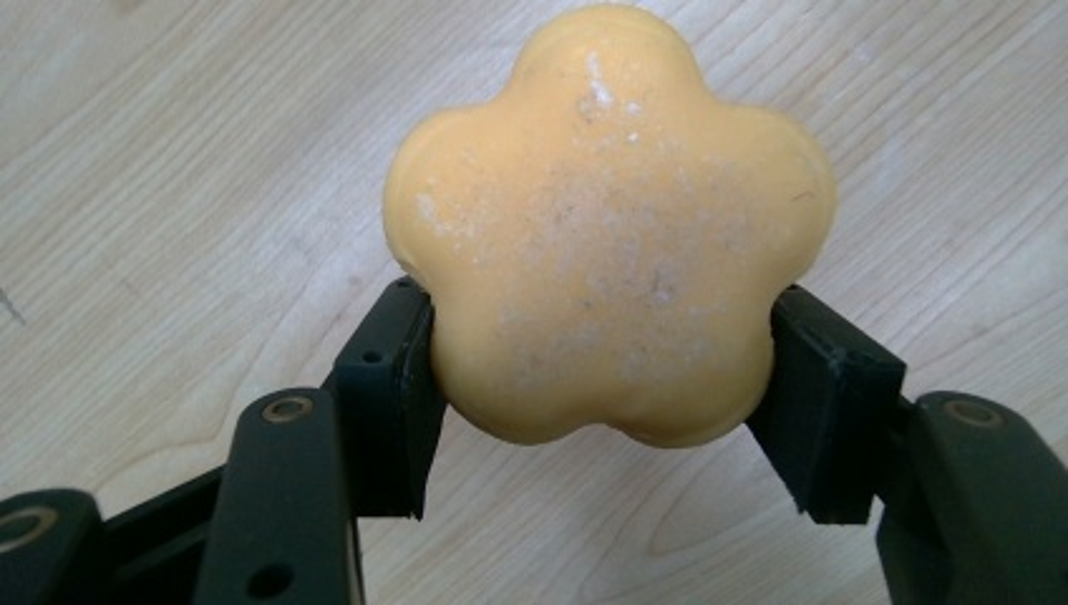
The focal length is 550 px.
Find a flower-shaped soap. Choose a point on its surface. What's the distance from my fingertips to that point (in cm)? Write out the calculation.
Where the fingertips would meet: at (583, 334), depth ≈ 11.2 cm
Flower-shaped soap: at (610, 210), depth ≈ 7.5 cm
Ahead = object depth - fingertip depth = 7.5 - 11.2 = -3.7 cm
Right of the fingertips ≈ 0.0 cm
Down from the fingertips ≈ -1.9 cm
Straight-line distance = sqrt(ahead^2 + right^2 + down^2) = sqrt((-3.7)^2 + 0.0^2 + (-1.9)^2) = 4.2 cm
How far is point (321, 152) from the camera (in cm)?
15.6
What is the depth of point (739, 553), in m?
0.169
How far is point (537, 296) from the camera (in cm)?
7.7
